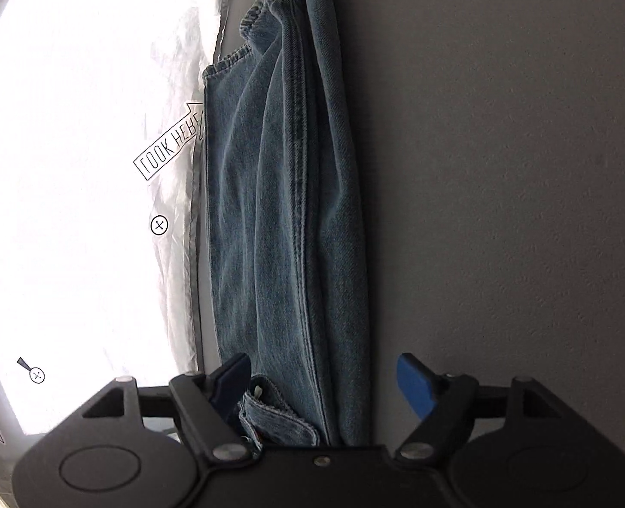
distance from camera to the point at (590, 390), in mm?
72 millimetres

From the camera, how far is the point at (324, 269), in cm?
16.3 centimetres

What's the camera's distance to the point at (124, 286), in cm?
36.4 centimetres

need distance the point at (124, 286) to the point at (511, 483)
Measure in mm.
430 millimetres

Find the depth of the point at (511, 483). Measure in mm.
37 millimetres

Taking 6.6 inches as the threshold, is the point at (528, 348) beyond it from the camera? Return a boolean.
false

